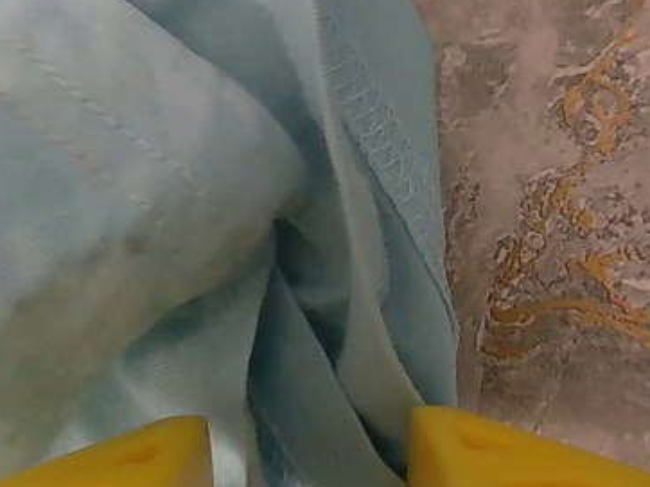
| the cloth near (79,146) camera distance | 3.4 inches |
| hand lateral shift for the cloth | Left 1.1 inches |
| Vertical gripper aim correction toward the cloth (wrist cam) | Up |
